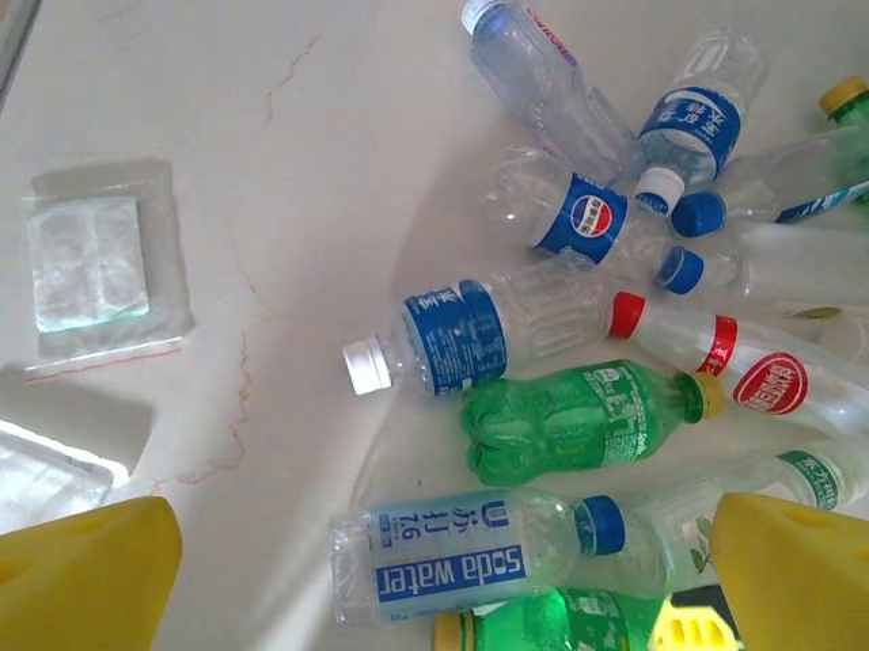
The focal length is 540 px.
Cropping in from just one edge, from which edge, bottom or top, would the blue-labelled bottle near (689, 134) survive longer than the green bottle near (599, 414)? Bottom
Would the test x < width / 2 evaluate to true for the blue-labelled bottle near (689, 134)? No
If this photo were flipped upside down, would the blue-labelled bottle near (689, 134) appear above the green bottle near (599, 414)? No
